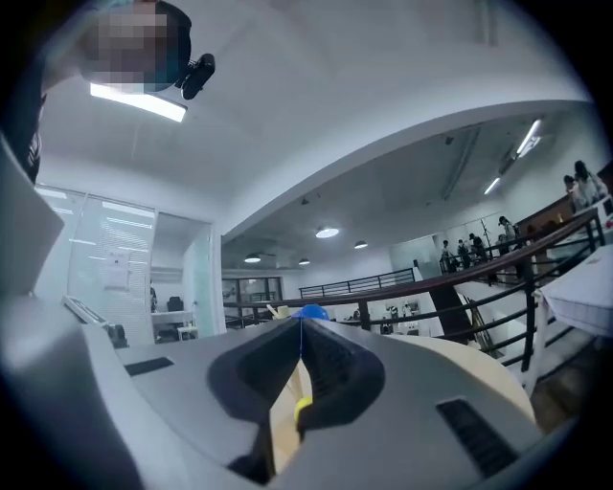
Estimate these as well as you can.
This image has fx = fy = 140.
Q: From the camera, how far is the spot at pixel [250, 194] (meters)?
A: 1.996
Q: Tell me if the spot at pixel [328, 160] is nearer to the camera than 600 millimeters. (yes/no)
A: No
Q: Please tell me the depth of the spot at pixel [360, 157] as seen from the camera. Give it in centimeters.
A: 118.7
